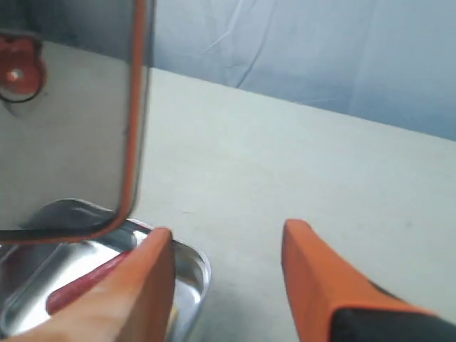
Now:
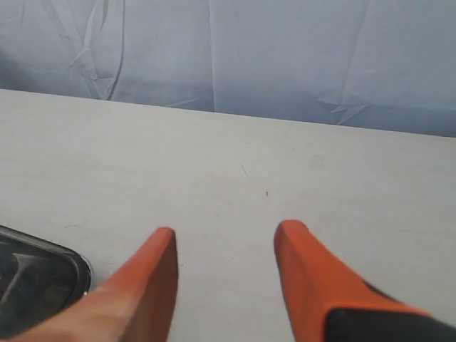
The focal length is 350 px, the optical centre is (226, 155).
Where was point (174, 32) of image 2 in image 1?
[326, 23]
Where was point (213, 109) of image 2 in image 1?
[347, 111]
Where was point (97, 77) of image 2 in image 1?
[231, 64]
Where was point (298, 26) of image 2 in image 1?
out of view
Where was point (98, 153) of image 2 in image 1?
[224, 142]
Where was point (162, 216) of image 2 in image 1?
[282, 224]
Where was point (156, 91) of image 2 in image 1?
[288, 86]
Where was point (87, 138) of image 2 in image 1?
[214, 124]
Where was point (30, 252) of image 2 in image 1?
hidden
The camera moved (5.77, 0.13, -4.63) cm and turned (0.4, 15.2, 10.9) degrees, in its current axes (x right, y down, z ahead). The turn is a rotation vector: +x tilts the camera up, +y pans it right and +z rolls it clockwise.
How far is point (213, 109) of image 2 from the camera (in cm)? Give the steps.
Match in image 1: (347, 111)
Lens distortion: small
Without the rotation = (347, 111) rotated by (-0.4, -15.2, -10.9) degrees = (241, 103)
Parallax in x = 241 - 213 = 28 px
Pixels from centre = 241 - 226 = 15 px
Depth = (focal length · move right - pixels from centre · move ahead) / parallax = (350 · 5.77 - 15 · (-4.63)) / 28 = (2019.5 - (-69.45)) / 28 = 2088.95 / 28 = 74.6 cm
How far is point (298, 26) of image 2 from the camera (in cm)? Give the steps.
Match in image 1: out of view, so can't triangulate
Depth by eye ≈ 58.6 cm
